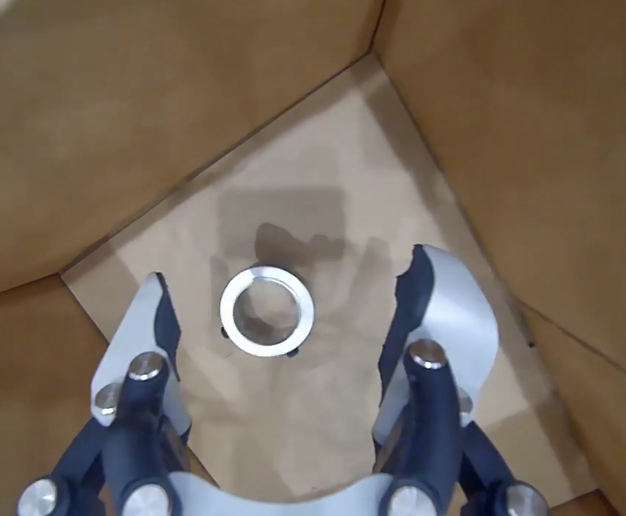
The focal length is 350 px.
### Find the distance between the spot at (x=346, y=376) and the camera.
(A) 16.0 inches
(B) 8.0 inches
(B) 8.0 inches

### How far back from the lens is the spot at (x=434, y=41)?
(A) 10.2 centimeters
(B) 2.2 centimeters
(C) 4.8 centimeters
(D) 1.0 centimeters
(A) 10.2 centimeters

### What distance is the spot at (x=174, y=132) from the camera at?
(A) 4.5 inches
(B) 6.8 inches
(A) 4.5 inches

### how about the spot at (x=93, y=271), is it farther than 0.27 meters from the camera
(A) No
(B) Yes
(A) No

